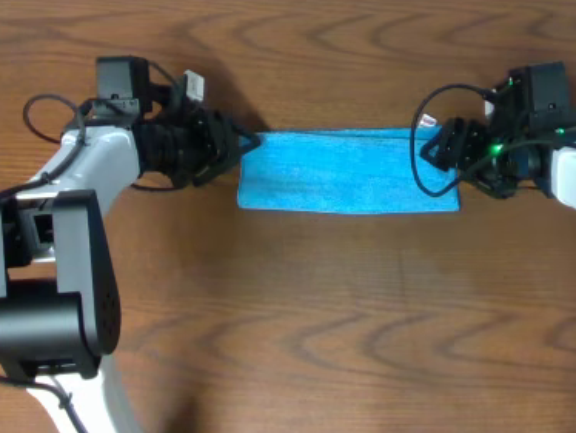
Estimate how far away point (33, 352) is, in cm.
51.2
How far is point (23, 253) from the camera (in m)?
0.55
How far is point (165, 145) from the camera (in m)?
0.81
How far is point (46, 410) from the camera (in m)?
0.57
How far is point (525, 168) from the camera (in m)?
0.71
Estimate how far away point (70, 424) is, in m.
0.58
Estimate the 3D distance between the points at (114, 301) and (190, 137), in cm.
32.8
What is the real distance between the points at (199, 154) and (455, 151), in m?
0.31
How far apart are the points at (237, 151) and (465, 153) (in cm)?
27.6
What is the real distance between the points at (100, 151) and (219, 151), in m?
0.22
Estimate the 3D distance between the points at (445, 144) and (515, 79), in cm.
12.1
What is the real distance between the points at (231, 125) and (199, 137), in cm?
5.5
